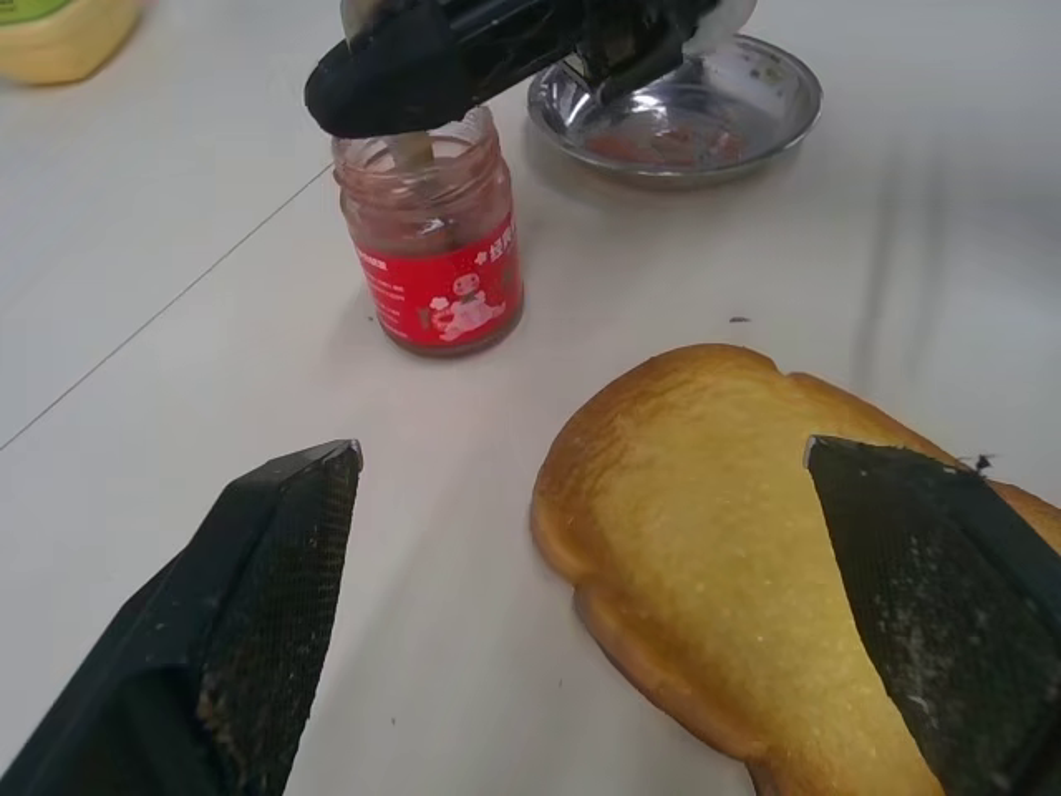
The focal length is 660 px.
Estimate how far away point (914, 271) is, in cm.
25.9
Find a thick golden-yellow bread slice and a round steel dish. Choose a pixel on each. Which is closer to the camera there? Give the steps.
Thick golden-yellow bread slice: at (680, 513), depth ≈ 18.1 cm
Round steel dish: at (705, 125), depth ≈ 33.3 cm
Comparison: 18.1 < 33.3
Answer: thick golden-yellow bread slice
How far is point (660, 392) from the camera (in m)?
0.210
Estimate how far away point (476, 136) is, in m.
0.200
